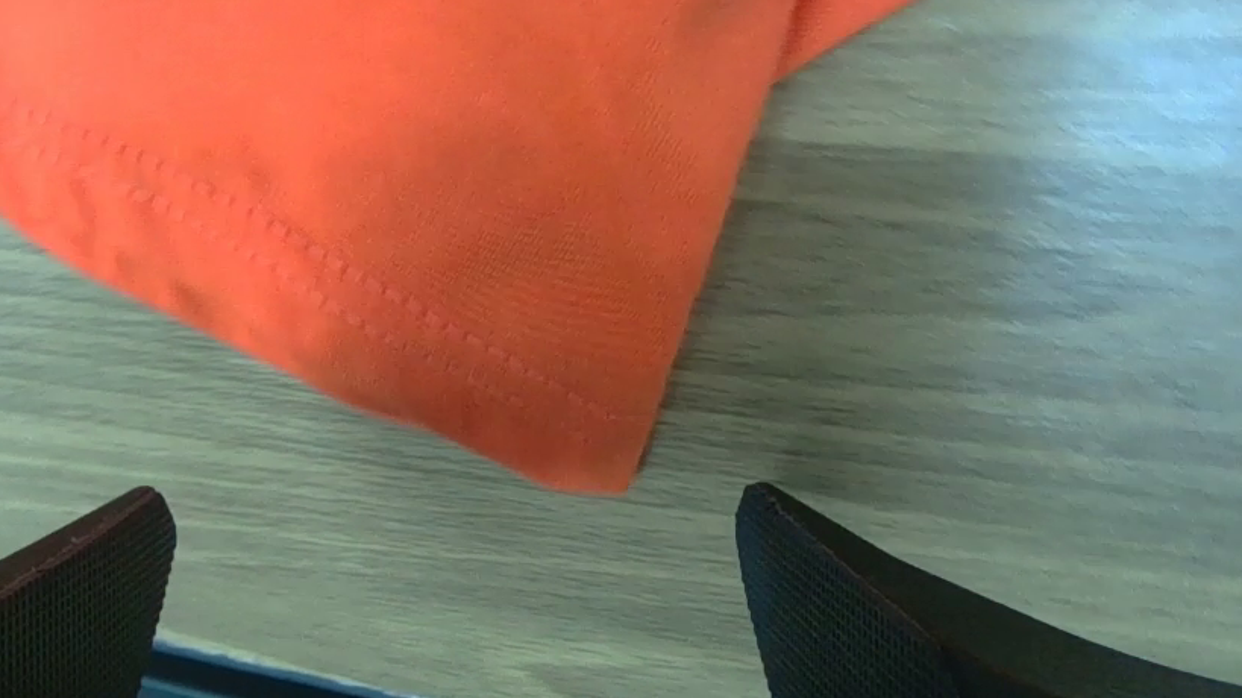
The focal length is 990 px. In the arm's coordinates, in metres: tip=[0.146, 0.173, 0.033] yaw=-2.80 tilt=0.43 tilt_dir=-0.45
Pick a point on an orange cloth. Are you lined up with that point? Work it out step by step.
Orange cloth: pixel (343, 75)
Where the gripper would land: (497, 431)
Offset right in the image ≈ -0.023 m
Offset up in the image ≈ 0.059 m
Image right, in the arm's axes = (cos(yaw), sin(yaw)) = (cos(-2.80), sin(-2.80)) = (-0.942, -0.335)
Image up, in the arm's axes = (-sin(yaw), cos(yaw)) = (0.335, -0.942)
Move = offset right × image right + offset up × image up = -0.023 × (-0.942, -0.335) + 0.059 × (0.335, -0.942) = (0.041, -0.048) m
New position = tip + move = (0.146, 0.173) + (0.041, -0.048) = (0.187, 0.125) m
Distance to move = √(0.041² + (-0.048)²) = 0.063 m
Lined up (within 0.02 m)? 0.063 ≥ 0.02, so no
